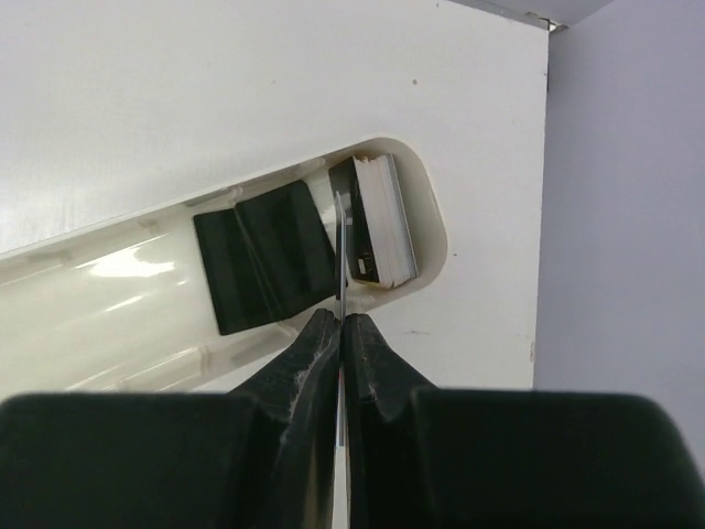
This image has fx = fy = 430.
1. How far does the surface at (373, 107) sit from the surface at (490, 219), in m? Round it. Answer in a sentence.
It comes to 0.15 metres.
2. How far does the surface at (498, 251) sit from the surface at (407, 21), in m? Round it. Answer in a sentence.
It comes to 0.22 metres.
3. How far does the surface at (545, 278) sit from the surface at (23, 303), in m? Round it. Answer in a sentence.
It comes to 0.45 metres.
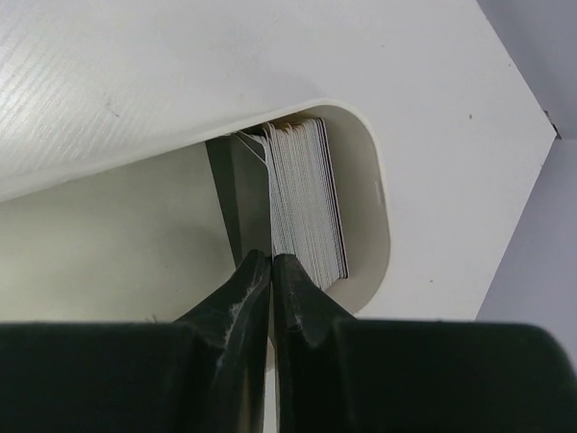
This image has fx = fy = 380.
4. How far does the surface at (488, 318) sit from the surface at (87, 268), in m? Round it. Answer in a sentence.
It comes to 0.39 metres.
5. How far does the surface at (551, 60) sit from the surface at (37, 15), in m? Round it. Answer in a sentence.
It comes to 0.41 metres.
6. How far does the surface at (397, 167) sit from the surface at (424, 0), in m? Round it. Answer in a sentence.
It comes to 0.13 metres.
